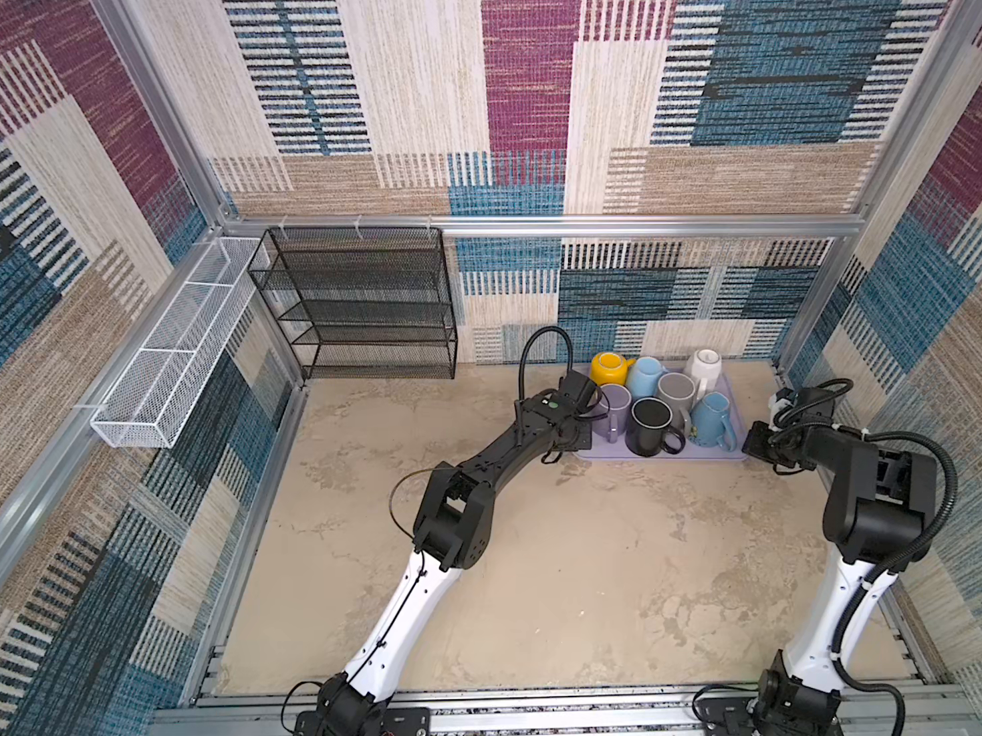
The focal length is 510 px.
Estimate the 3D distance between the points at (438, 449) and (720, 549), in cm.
59.4
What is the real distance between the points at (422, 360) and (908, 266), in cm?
99.1
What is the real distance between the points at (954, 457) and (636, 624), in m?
0.56
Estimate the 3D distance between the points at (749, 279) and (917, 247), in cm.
30.6
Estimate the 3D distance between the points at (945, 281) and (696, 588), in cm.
63.0
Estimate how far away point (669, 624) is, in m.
0.85
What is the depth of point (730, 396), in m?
1.16
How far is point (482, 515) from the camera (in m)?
0.65
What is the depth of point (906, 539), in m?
0.56
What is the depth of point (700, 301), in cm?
114.8
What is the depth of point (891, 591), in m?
0.93
